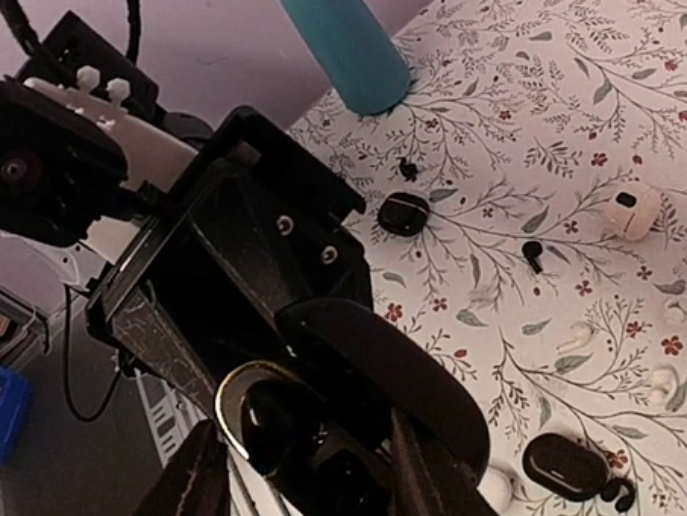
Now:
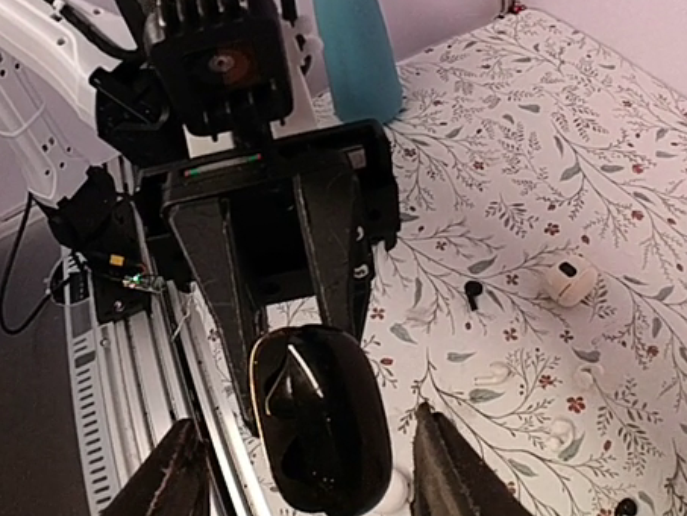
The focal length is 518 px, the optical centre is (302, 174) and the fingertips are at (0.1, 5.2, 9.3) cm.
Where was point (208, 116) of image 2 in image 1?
[54, 221]
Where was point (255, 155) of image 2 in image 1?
[154, 220]
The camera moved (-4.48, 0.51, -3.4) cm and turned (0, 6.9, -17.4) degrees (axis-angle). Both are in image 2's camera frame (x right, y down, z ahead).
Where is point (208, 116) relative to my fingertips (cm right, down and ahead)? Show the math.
In image 1: (54, 221)
Lens distortion: significant, but it mostly cancels in the depth
Without the rotation = (54, 221) rotated by (0, -6.9, 17.4) degrees = (-30, 133)
Shift in x = -30 - 208 = -238 px
Pixels from centre = -30 - 302 = -332 px
Depth = (focal length × move right - pixels from centre × move ahead) / shift = (518 × (-4.48) - (-332) × (-3.4)) / (-238) = (-2320.64 - 1128.8) / (-238) = -3449.44 / (-238) = 14.5 cm
Right of the camera = (x - centre x) × depth / focal length = (208 - 302) × 14.5 / 518 = -2.6 cm
Down from the camera = (y - centre y) × depth / focal length = (116 - 174) × 14.5 / 518 = -1.6 cm
Offset = (right, down, depth) - fingertips = (-2.6, -1.6, 14.5) - (0.1, 5.2, 9.3) = (-2.7, -6.8, 5.2) cm
If I closed now, would that point be between the fingertips? no
